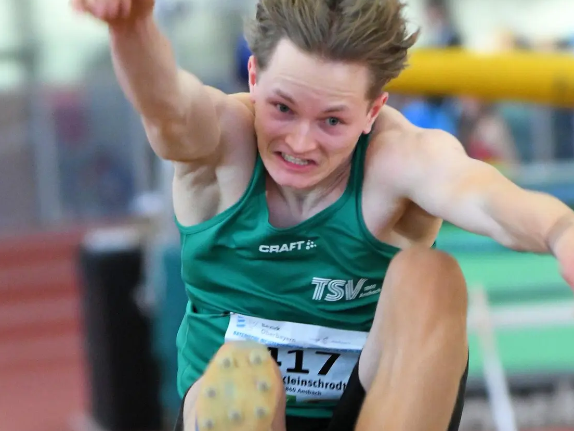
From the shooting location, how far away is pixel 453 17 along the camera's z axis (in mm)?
11160

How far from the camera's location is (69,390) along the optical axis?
36.9 ft

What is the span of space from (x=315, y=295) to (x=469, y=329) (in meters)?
4.11

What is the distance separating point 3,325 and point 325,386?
393 inches

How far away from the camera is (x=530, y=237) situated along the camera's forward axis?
2670 millimetres

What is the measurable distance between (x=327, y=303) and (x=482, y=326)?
320 cm

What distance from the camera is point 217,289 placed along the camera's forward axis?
11.3ft

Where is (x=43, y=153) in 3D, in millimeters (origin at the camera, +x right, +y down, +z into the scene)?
(-1740, -445, 14571)

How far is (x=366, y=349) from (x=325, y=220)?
233 mm

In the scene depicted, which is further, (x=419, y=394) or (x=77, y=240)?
(x=77, y=240)

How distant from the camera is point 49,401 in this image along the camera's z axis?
10.7 m

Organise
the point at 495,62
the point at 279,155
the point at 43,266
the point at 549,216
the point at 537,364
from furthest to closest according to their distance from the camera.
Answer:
the point at 43,266 → the point at 537,364 → the point at 495,62 → the point at 279,155 → the point at 549,216

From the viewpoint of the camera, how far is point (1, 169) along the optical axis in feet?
48.1

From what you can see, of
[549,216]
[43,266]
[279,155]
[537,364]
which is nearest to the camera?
[549,216]

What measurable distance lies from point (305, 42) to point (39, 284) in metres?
10.7

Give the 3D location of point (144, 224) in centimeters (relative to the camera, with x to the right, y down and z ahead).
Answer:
(-75, 5, 1072)

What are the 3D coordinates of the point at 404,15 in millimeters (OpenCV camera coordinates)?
(193, -327, 3333)

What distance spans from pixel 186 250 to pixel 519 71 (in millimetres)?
2674

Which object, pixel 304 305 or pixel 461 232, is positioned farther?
pixel 461 232

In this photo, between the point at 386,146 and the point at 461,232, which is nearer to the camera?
the point at 386,146

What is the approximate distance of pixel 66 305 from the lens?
44.2ft

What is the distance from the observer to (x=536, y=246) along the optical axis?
105 inches

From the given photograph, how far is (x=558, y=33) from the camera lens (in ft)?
36.5
